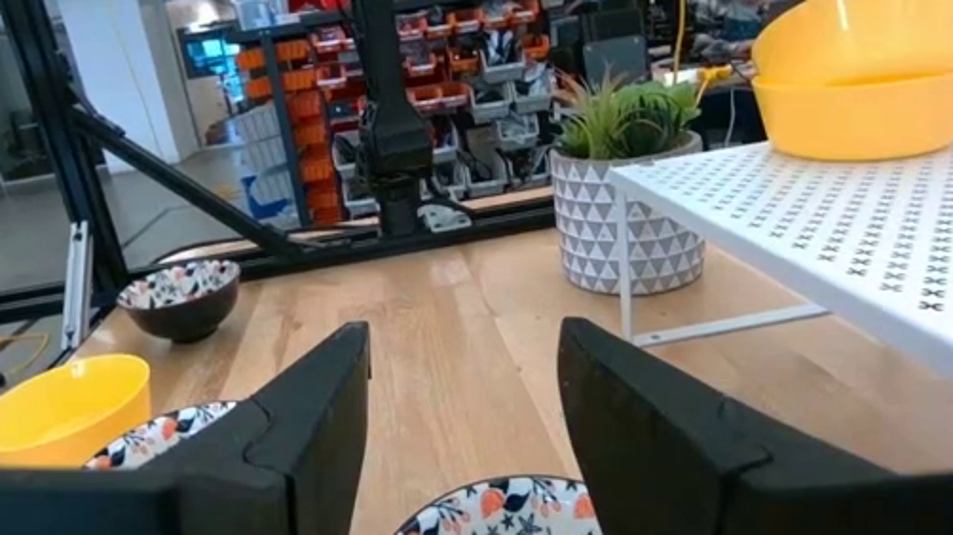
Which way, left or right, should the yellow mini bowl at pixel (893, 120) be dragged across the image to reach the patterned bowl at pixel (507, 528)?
left
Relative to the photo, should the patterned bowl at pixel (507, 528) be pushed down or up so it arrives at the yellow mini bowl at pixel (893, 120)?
up
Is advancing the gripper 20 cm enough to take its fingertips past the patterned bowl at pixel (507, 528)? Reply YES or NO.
YES
